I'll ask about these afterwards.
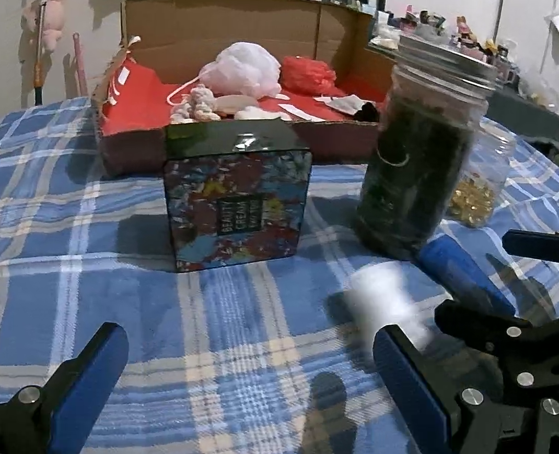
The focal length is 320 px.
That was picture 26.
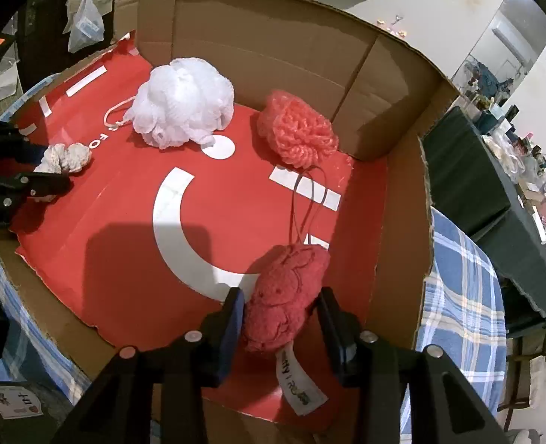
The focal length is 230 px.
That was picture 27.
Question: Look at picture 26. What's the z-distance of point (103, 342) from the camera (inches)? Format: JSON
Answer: {"value_in": 3.5}

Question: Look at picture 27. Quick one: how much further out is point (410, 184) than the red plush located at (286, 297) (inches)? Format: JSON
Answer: {"value_in": 1.5}

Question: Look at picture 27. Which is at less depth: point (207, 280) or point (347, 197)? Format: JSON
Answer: {"value": "point (207, 280)"}

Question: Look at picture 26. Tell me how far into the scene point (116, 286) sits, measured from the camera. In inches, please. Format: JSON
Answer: {"value_in": 5.8}

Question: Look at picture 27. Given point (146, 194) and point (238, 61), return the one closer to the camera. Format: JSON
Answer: {"value": "point (146, 194)"}

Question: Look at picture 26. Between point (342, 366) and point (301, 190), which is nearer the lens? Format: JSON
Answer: {"value": "point (342, 366)"}

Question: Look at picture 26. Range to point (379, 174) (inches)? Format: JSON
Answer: {"value_in": 7.0}

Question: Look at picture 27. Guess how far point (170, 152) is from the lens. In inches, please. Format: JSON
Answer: {"value_in": 7.0}

